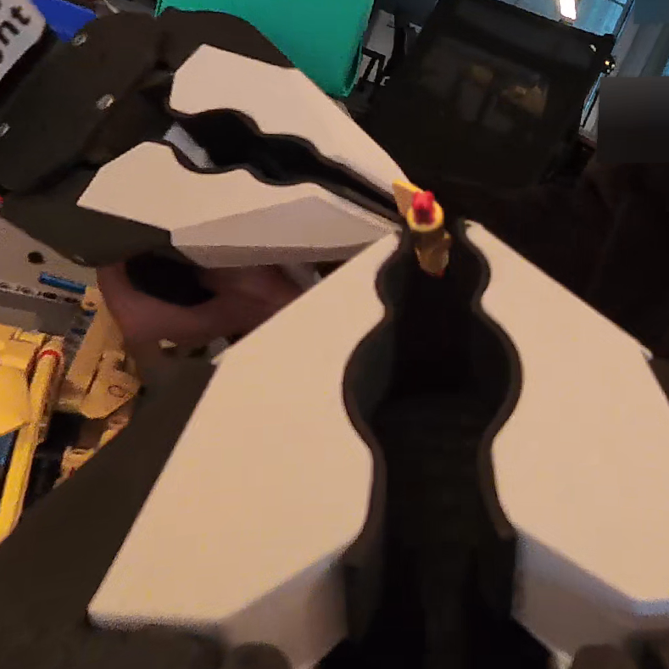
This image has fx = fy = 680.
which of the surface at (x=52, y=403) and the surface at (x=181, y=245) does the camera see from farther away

the surface at (x=52, y=403)

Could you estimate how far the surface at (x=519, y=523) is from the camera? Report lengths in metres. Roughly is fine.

0.07 metres

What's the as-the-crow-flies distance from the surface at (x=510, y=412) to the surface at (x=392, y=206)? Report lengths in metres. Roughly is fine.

0.08 metres

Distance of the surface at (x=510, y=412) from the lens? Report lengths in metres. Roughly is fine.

0.09 metres

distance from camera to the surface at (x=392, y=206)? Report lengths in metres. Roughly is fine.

0.16 metres

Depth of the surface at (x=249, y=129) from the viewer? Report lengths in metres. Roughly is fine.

0.19 metres

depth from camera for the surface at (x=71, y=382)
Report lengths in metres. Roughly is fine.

0.26 metres

